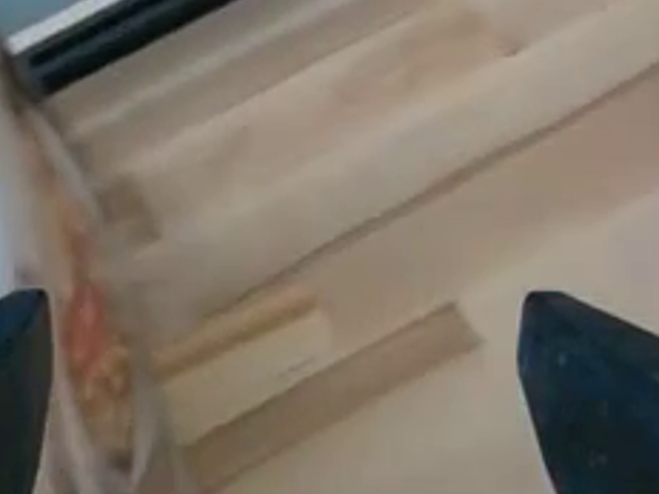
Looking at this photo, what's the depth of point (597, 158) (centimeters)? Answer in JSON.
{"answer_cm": 44.2}
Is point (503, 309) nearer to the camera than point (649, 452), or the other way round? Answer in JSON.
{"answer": "point (649, 452)"}
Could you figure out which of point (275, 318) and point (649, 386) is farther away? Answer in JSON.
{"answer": "point (275, 318)"}
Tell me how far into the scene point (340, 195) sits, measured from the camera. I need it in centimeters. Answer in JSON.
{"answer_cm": 44.0}
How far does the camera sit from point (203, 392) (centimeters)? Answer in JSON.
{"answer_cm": 41.7}
